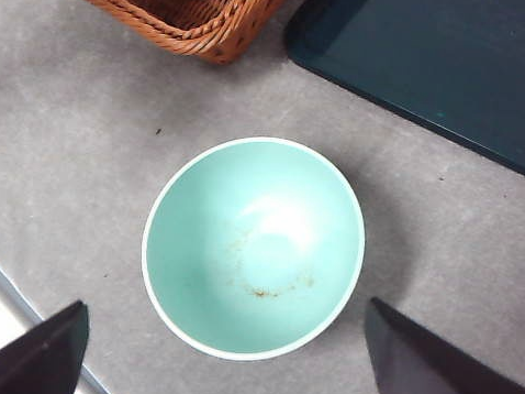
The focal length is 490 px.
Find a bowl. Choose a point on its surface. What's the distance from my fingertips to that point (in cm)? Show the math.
Where the fingertips would meet: pixel (230, 315), depth ~ 12.3 cm
Bowl: pixel (249, 248), depth ~ 31.6 cm
Forward = object depth - fingertip depth = 31.6 - 12.3 = 19.3 cm
Right of the fingertips ~ 1.4 cm
Down from the fingertips ~ 0.3 cm
Total distance = sqrt(forward**2 + right**2 + down**2) = sqrt(19.3**2 + 1.4**2 + 0.3**2) = 19.4 cm
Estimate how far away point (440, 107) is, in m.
0.309
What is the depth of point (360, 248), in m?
0.241
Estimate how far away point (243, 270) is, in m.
0.312
